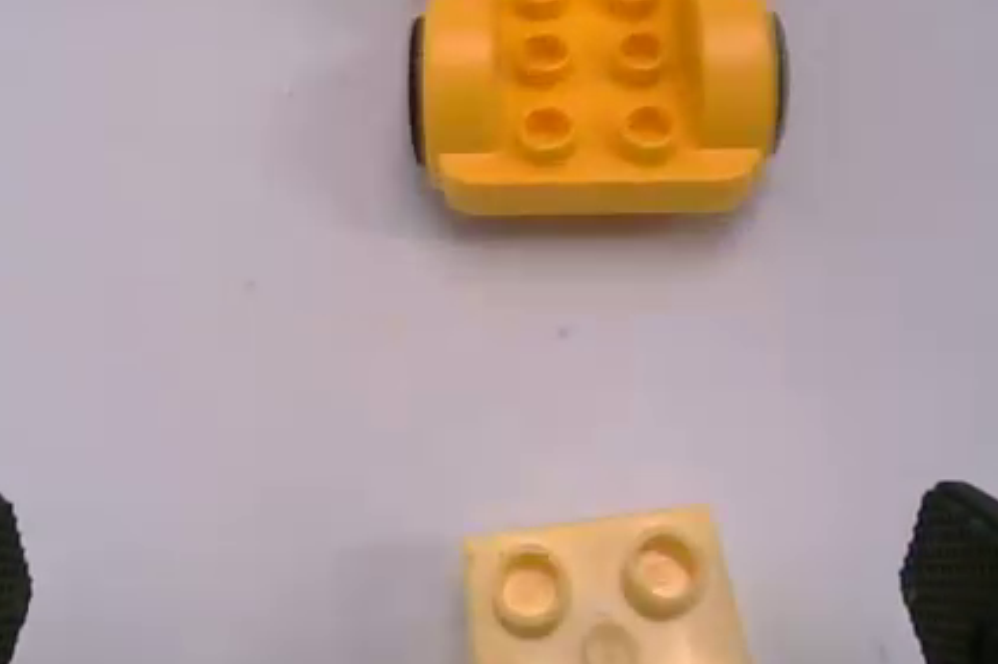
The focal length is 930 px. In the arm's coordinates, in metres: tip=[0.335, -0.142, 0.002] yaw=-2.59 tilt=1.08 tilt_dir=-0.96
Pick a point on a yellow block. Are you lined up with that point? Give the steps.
Yellow block: pixel (611, 660)
Spot straight below the gripper: (486, 584)
Gap right in the image ≈ 0.014 m
Gap up in the image ≈ -0.008 m
Image right, in the arm's axes = (cos(yaw), sin(yaw)) = (cos(-2.59), sin(-2.59)) = (-0.852, -0.524)
Image up, in the arm's axes = (-sin(yaw), cos(yaw)) = (0.524, -0.852)
Move = gap right × image right + gap up × image up = 0.014 × (-0.852, -0.524) + (-0.008) × (0.524, -0.852) = (-0.016, -0.001) m
New position = tip + move = (0.335, -0.142) + (-0.016, -0.001) = (0.319, -0.143) m
Length of the move = √((-0.016)² + (-0.001)²) = 0.016 m
Lined up (within 0.02 m)? 0.016 < 0.02, so yes
